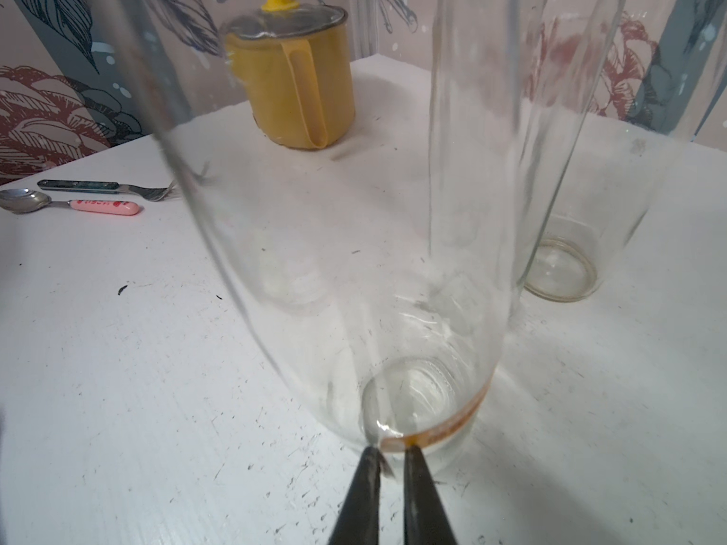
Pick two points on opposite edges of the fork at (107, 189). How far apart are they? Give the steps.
Actual size ~ 14.4 cm
Opposite edges: (58, 189), (170, 191)
Size in the image = sqrt((170 - 58)**2 + (191 - 189)**2) = 112 px
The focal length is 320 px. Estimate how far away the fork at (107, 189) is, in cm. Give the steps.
Depth = focal length * actual size / size in the image = 320 * 14.4 / 112 = 41.1 cm
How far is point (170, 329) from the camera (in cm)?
25.8
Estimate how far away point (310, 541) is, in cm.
16.6
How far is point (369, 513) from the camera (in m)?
0.069
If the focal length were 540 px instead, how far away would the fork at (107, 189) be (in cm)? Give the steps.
Depth = focal length * actual size / size in the image = 540 * 14.4 / 112 = 69.4 cm
